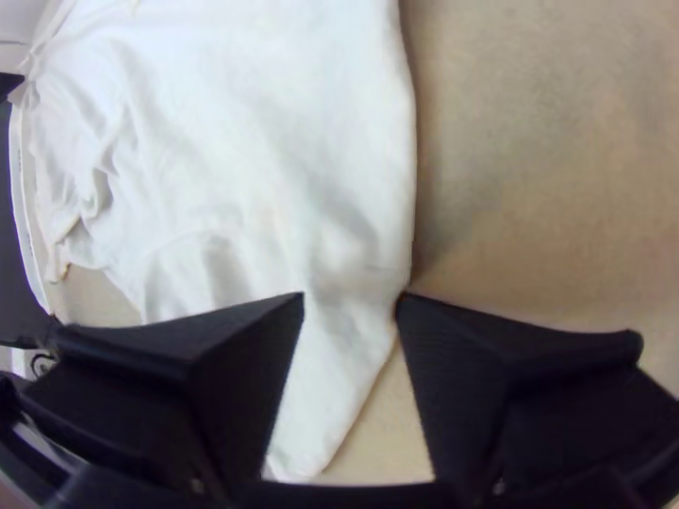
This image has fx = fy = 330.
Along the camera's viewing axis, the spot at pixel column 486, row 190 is 10 centimetres out.
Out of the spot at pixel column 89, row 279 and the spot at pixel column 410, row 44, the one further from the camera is the spot at pixel column 89, row 279.
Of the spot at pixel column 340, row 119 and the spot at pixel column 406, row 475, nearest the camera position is the spot at pixel column 340, row 119.
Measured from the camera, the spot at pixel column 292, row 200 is 13 centimetres away.
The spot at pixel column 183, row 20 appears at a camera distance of 13 centimetres.
